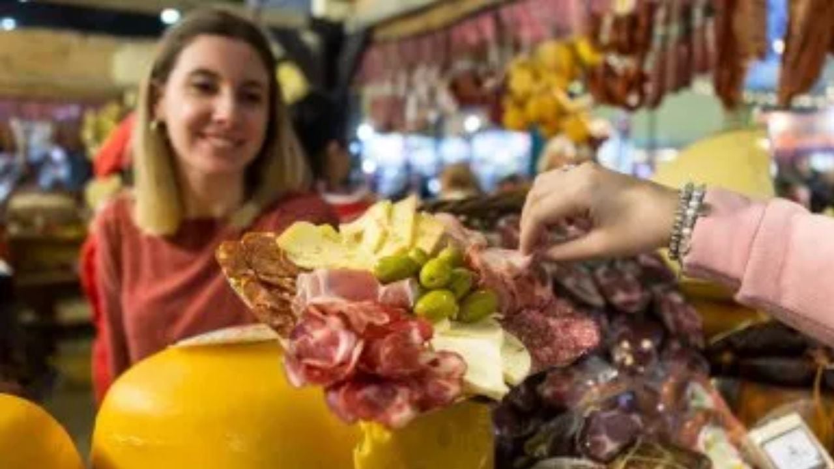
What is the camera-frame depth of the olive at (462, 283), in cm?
62.5
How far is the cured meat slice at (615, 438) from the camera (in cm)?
85.0
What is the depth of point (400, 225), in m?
0.68
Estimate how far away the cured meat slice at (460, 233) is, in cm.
71.1
